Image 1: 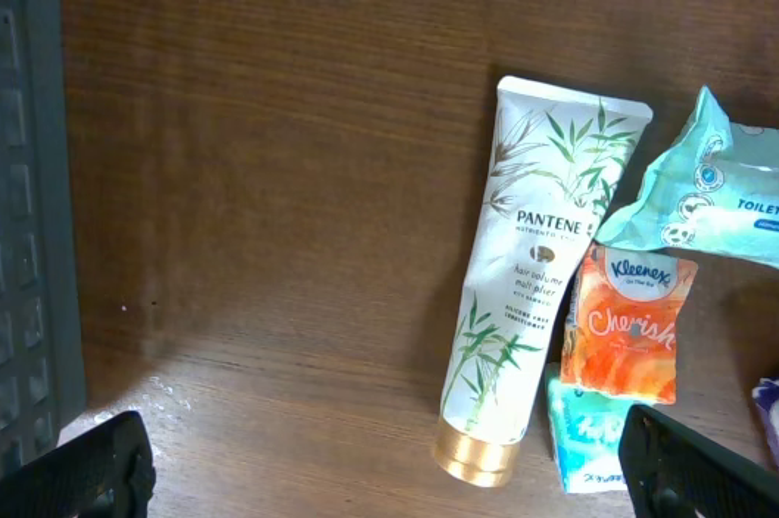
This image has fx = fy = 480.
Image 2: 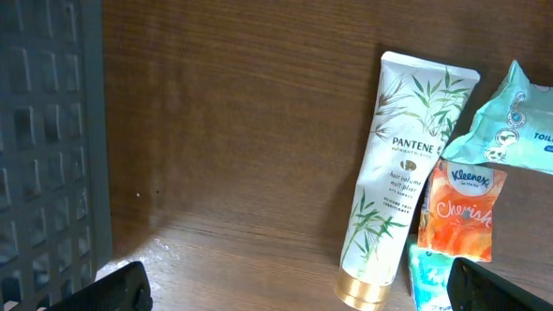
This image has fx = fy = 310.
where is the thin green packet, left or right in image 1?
Right.
